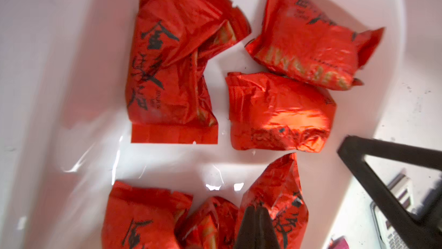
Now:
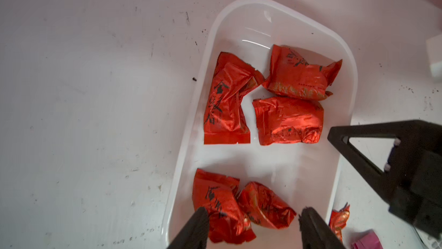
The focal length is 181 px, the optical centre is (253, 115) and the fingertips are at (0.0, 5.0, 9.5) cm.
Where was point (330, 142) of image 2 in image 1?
[342, 158]
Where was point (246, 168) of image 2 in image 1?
[205, 178]
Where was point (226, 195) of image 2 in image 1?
[163, 238]
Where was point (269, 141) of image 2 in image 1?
[248, 144]
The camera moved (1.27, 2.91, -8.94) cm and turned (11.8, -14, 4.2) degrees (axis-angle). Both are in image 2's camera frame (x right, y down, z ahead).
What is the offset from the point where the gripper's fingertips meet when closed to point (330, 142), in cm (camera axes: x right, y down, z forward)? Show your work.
In image 1: (342, 158)
Lens distortion: small
Corrected for the turn = (342, 158) rotated by (-11.8, 14, -4.2) degrees = (422, 202)
Parallax in x = 422 - 330 = 92 px
Pixels from centre = 422 - 253 = 169 px
Depth = (focal length · move right - pixels from centre · move ahead) / parallax = (181 · 1.27 - 169 · (-8.94)) / 92 = (229.87 - (-1510.86)) / 92 = 1740.73 / 92 = 18.9 cm
Right of the camera ≈ 8.1 cm
Down from the camera ≈ 2.6 cm
Offset = (right, down, depth) - fingertips = (8.1, 2.6, 18.9) - (0.0, 5.0, 9.5) = (8.1, -2.4, 9.4) cm
Between the fingers? no
